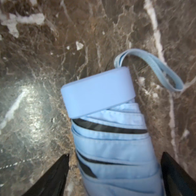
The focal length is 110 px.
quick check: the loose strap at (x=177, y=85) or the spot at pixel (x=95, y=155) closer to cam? The spot at pixel (x=95, y=155).
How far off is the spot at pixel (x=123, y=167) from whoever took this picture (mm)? ~71 mm.
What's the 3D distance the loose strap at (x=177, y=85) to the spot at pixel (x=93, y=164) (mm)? ~99 mm.
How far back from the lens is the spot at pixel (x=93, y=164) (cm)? ~7.3 cm.
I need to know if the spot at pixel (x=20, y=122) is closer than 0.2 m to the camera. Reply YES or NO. YES.
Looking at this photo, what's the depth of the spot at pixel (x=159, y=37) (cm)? ~9.5 cm.
